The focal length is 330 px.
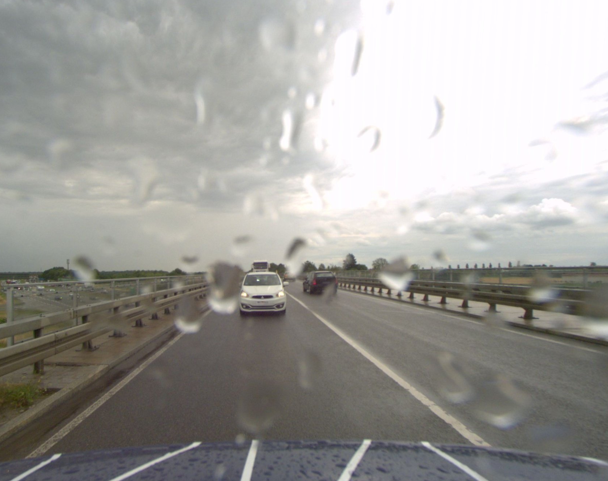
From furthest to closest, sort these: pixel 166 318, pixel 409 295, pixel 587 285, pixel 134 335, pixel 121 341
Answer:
pixel 409 295 → pixel 587 285 → pixel 166 318 → pixel 134 335 → pixel 121 341

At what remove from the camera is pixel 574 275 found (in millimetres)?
12038

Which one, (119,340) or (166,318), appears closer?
(119,340)

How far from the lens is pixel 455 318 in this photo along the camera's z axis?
34.4 ft

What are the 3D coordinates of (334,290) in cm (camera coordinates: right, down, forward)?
(146, 275, 1835)

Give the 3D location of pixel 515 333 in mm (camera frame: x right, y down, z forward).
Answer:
(4868, 2214, 8443)

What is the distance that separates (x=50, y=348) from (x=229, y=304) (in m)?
11.9

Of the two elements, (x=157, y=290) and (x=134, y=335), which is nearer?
(x=134, y=335)

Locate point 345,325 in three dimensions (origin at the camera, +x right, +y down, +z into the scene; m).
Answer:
(1.11, 2.47, 9.67)

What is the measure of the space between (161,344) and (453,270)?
16.1m

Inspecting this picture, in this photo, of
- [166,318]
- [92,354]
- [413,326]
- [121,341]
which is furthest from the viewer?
[166,318]

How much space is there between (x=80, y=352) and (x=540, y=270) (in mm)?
14857

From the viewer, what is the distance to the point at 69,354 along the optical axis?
4443 mm

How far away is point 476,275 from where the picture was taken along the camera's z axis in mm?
16959

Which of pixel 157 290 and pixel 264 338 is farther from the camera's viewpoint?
pixel 157 290

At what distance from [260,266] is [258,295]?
43.4m

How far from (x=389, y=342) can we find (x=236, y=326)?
4.49 metres

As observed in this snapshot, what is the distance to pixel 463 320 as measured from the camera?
10.3 meters

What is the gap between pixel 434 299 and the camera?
15598 millimetres

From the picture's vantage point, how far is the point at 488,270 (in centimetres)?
1597

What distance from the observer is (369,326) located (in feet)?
30.7

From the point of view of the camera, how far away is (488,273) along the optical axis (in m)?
15.9

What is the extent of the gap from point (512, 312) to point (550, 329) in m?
2.97
